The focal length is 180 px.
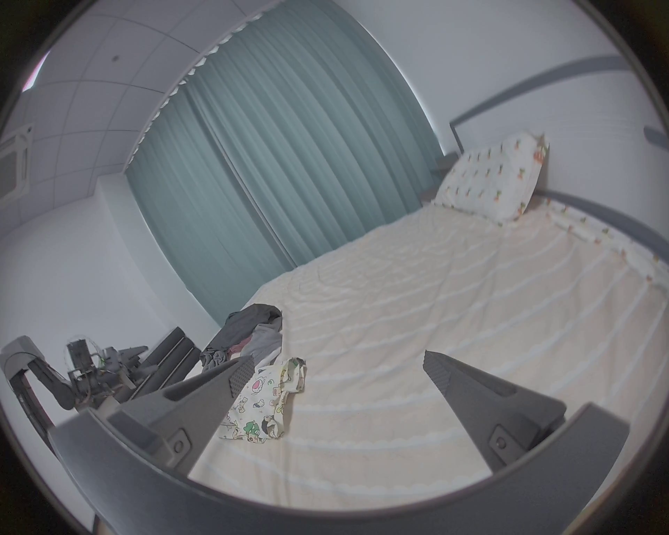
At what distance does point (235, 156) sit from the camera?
138.2cm

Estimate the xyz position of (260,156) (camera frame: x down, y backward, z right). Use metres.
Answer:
(-0.988, -1.381, -0.652)

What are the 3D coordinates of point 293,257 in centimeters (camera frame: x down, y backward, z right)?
(-10.2, -176.7, -40.0)

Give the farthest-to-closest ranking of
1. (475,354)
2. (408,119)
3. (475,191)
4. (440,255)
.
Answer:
(408,119) → (475,191) → (440,255) → (475,354)

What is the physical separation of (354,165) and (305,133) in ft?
1.621

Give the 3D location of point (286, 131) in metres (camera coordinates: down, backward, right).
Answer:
(-1.157, -1.274, -0.399)

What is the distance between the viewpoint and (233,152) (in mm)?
1364

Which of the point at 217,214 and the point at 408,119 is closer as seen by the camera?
the point at 408,119

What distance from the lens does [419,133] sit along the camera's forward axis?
1.199 m

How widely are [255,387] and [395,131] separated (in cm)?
181.0

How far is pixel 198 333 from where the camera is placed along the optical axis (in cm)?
203.0

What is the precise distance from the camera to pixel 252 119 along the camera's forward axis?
122.9 centimetres

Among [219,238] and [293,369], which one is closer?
[293,369]

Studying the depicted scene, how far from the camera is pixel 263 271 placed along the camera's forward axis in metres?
1.845

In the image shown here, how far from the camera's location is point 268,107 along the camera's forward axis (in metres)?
1.179

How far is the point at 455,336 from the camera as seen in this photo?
1.025ft

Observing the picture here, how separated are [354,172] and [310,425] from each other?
1.583 meters

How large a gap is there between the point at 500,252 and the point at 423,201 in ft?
3.850

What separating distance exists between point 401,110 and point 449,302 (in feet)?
5.179

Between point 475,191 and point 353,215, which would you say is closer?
point 475,191

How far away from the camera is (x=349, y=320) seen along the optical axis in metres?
0.548

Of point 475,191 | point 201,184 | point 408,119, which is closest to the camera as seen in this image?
point 475,191

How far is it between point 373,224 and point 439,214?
0.735m
